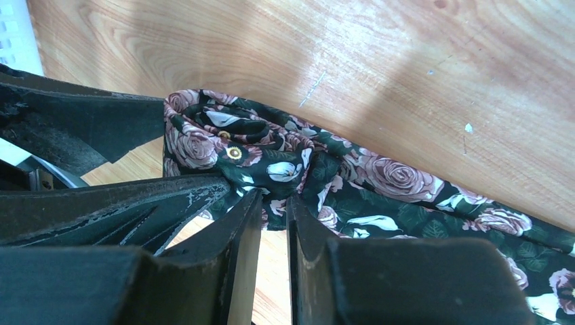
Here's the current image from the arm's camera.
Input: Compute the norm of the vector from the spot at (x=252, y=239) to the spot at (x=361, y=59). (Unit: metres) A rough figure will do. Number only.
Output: 0.09
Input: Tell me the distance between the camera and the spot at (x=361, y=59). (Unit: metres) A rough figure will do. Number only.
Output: 0.13
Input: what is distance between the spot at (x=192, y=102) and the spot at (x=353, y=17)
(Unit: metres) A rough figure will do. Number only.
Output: 0.09
